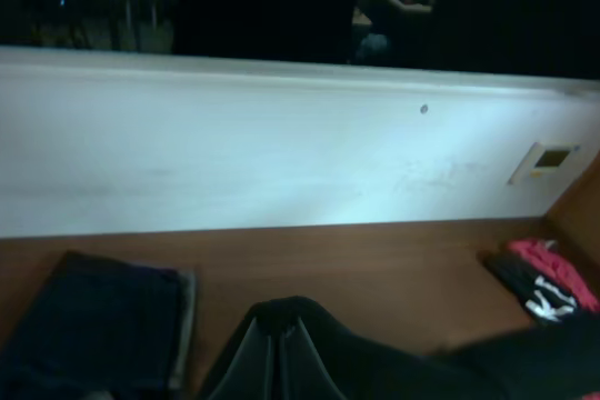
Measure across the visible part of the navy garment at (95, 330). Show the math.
Real span ≈ 22.9 cm
Edge pixels: (19, 325), (175, 337)
Apparent span = √((175 - 19)² + (337 - 325)²) = 156 px
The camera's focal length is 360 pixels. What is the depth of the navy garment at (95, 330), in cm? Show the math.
Depth = focal length × real span / apparent span = 360 × 22.9 / 156 = 52.8 cm
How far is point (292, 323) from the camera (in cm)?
8.2
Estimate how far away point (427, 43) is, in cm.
73.5
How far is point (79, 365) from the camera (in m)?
0.494
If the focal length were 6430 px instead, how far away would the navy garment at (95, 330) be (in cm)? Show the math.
Depth = focal length × real span / apparent span = 6430 × 22.9 / 156 = 943.9 cm
